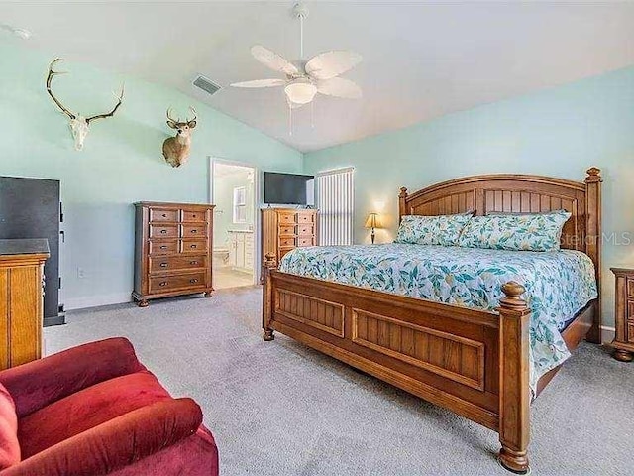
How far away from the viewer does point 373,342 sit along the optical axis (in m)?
2.43

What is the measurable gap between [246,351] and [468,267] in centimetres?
205

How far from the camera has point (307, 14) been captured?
3357 millimetres

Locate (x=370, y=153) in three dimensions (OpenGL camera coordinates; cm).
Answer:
(89, 140, -580)

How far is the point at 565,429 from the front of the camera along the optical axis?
1961 millimetres

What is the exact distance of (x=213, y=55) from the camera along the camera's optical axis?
14.0 ft

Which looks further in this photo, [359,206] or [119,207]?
[359,206]

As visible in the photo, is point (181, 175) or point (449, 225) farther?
point (181, 175)

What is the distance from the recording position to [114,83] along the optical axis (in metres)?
4.91

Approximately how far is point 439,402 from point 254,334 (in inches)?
82.7

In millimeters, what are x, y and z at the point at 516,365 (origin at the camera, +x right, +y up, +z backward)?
(947, -604, -1664)

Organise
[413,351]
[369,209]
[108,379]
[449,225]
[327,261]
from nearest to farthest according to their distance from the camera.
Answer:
1. [108,379]
2. [413,351]
3. [327,261]
4. [449,225]
5. [369,209]

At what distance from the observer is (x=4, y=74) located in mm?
4160

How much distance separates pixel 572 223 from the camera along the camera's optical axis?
3.58m

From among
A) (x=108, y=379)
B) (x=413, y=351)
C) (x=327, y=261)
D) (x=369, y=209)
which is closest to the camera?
(x=108, y=379)

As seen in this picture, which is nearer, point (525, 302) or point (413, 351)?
point (525, 302)

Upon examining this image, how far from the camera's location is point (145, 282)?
15.9 ft

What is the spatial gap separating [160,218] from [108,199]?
79 cm

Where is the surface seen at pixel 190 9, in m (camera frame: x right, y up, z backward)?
(-1.24, 2.25, -3.45)

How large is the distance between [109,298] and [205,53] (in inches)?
141

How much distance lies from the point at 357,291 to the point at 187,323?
7.75 feet

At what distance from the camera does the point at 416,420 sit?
205cm

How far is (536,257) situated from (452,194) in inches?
80.5
